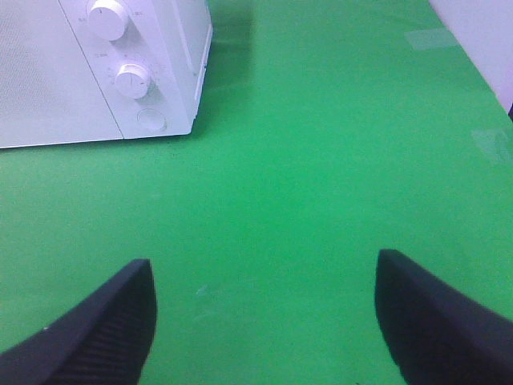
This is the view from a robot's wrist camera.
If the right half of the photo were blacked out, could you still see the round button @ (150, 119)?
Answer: yes
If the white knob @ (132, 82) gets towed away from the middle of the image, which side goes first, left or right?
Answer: left
